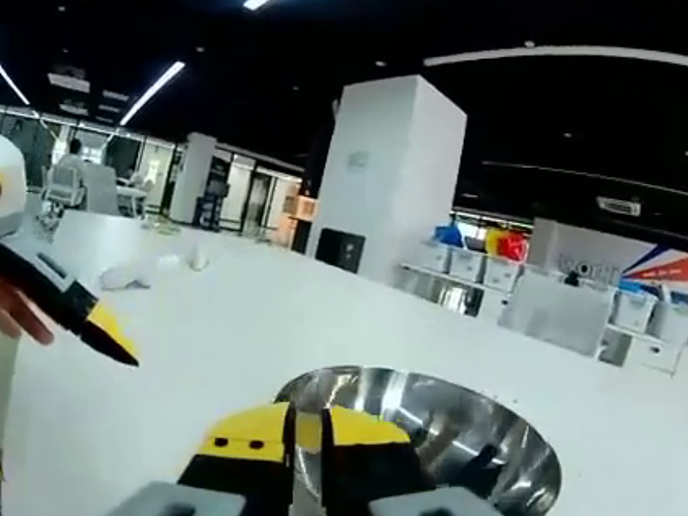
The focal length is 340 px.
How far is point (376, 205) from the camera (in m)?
3.056
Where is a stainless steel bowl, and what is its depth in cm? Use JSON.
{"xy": [472, 441], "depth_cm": 20.3}
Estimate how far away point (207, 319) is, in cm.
55.4
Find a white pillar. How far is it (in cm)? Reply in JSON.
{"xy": [396, 150], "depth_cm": 299.5}
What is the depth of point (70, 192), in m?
4.131
